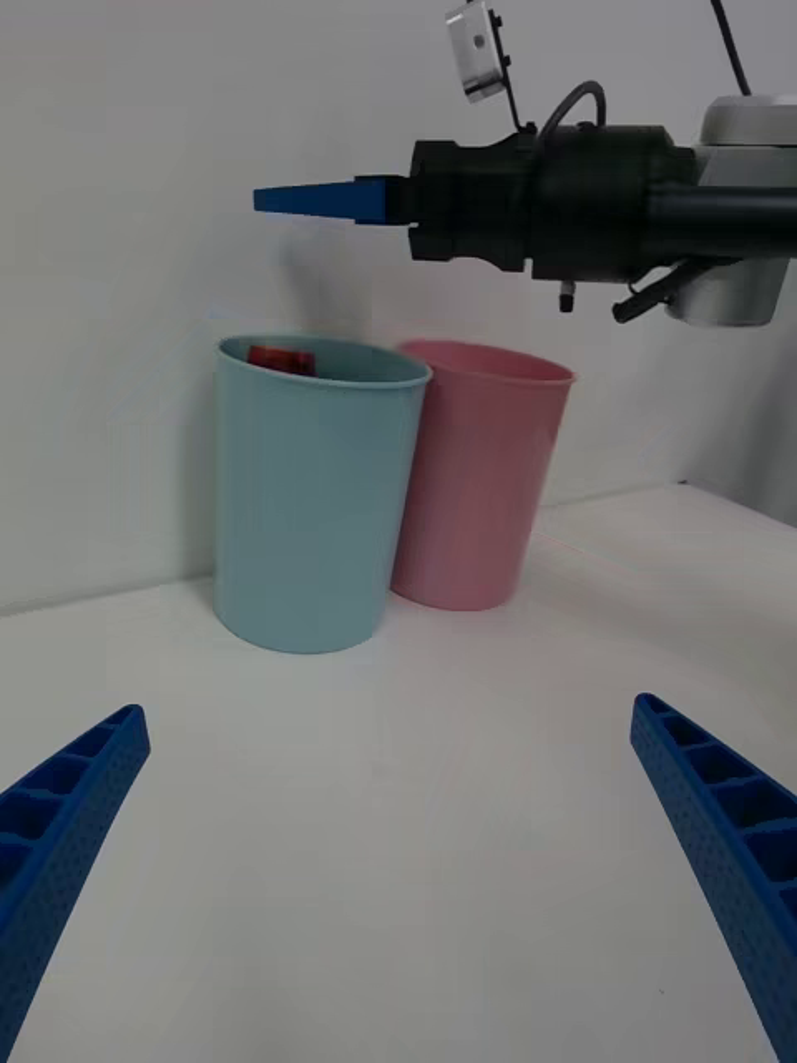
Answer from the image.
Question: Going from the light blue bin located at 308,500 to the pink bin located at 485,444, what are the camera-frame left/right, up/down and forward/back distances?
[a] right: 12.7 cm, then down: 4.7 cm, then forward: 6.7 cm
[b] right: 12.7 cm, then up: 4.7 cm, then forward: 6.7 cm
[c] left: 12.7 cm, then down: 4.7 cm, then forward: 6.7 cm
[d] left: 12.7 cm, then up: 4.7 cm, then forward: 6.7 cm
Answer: b

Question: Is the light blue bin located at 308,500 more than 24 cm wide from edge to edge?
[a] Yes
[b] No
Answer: b

